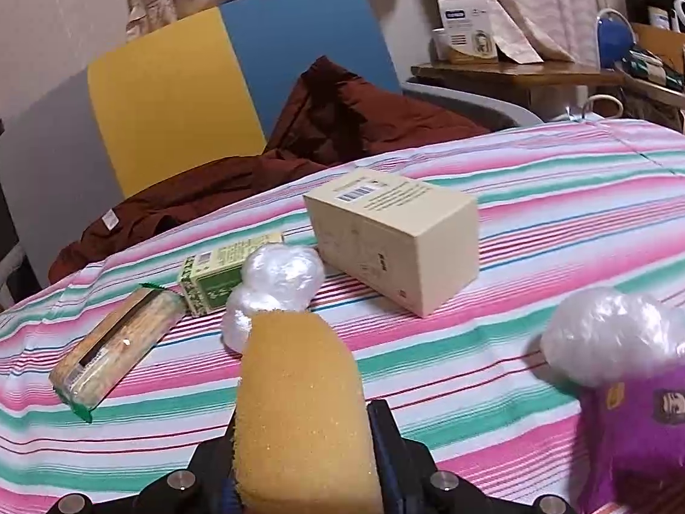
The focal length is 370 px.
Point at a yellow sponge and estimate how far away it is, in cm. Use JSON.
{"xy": [307, 479], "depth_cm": 7.5}
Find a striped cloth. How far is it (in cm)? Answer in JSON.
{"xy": [508, 441], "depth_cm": 12.2}
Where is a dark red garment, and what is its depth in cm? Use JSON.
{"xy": [337, 118], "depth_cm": 66.8}
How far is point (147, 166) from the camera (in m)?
0.788
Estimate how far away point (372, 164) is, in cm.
36.5
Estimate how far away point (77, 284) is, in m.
0.351
